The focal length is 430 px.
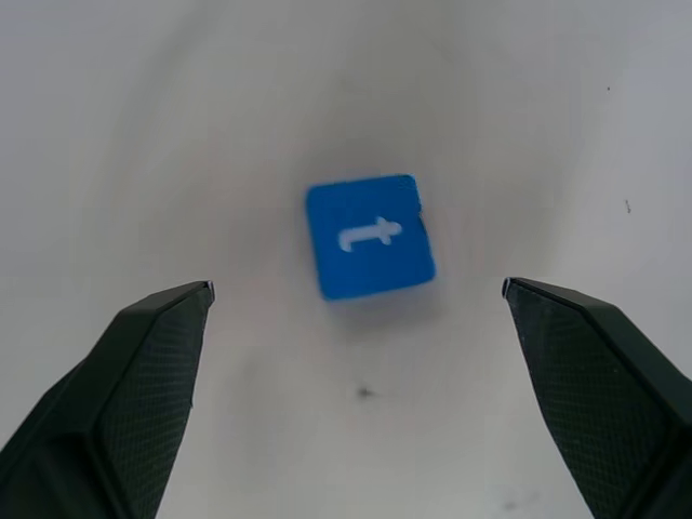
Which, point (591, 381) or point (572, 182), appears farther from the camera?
point (572, 182)

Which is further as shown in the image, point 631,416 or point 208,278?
point 208,278

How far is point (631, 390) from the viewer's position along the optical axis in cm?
6.1

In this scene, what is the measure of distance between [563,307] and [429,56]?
109 mm

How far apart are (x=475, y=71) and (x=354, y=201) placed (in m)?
0.072

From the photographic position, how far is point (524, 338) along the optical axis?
3.78 inches

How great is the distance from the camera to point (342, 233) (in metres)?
0.123

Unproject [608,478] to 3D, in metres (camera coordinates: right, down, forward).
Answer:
(0.042, 0.035, 0.066)

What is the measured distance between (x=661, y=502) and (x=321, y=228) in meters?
0.093

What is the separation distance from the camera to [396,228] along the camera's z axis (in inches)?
4.92

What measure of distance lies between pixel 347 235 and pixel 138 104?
84 mm

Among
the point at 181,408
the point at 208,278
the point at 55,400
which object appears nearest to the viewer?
the point at 55,400

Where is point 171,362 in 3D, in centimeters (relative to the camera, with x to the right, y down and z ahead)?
(-3.1, 1.9, 7.8)

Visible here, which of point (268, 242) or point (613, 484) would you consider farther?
point (268, 242)

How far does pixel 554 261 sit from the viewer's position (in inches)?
5.65

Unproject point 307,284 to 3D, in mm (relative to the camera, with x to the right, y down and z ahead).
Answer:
(-10, 8, 131)

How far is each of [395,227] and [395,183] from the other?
0.014 m

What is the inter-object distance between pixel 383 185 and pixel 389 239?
17 millimetres

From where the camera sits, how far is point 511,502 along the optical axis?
120mm

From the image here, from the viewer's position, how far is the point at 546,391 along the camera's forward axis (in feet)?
0.279

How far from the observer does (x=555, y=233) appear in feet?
0.479

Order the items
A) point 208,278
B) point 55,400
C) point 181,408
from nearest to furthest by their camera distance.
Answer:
point 55,400
point 181,408
point 208,278

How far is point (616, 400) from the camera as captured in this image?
64 mm
